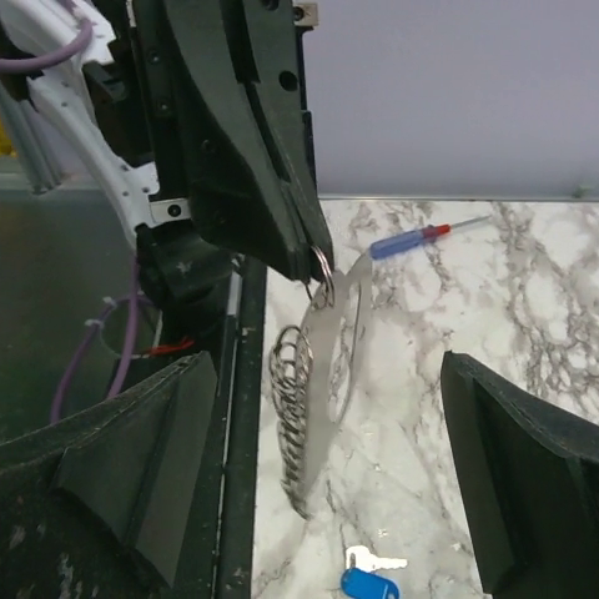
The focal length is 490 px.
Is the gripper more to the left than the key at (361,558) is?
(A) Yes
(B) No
A
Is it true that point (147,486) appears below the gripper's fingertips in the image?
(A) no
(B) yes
B
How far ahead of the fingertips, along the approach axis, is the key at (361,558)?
20 millimetres
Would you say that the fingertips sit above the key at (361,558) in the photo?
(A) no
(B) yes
B
